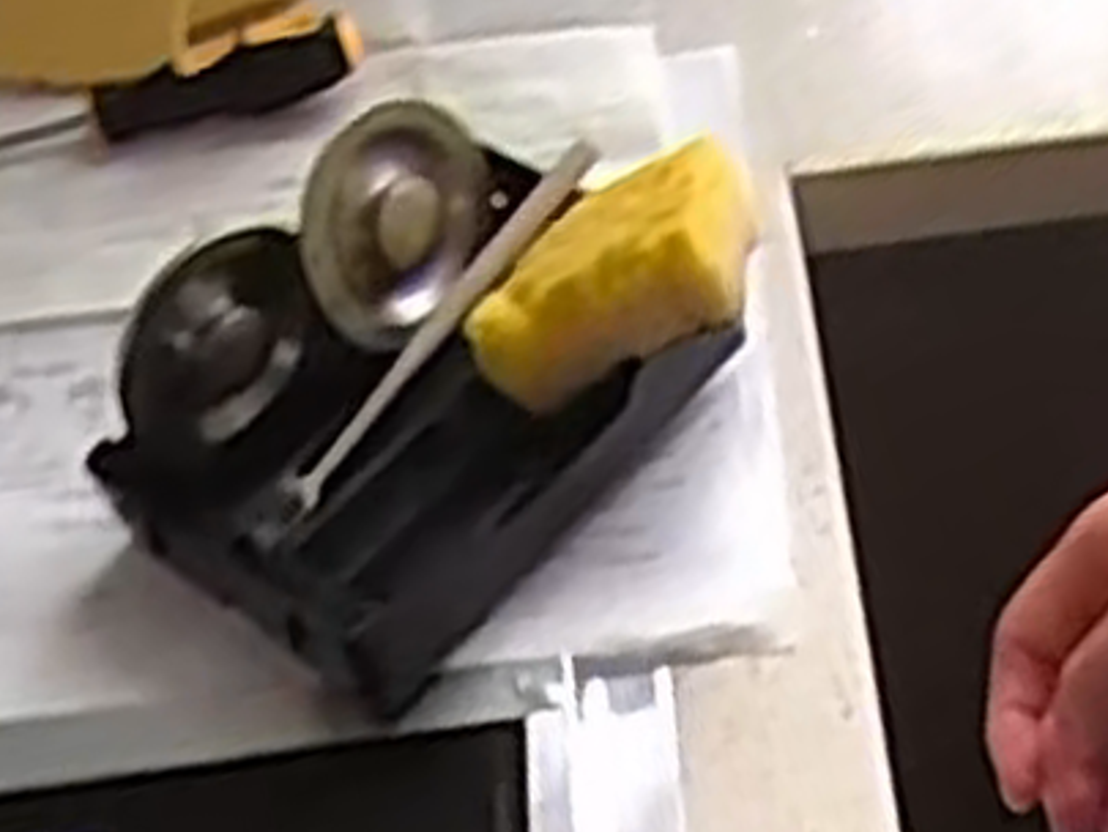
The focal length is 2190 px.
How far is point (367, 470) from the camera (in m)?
0.683
